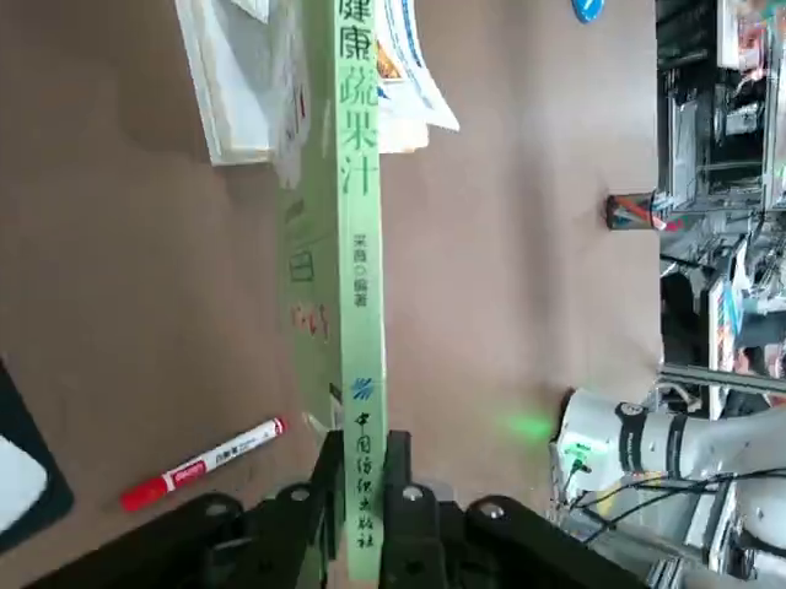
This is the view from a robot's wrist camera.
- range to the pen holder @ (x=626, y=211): 102.7 centimeters
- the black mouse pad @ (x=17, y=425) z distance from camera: 31.0 centimeters
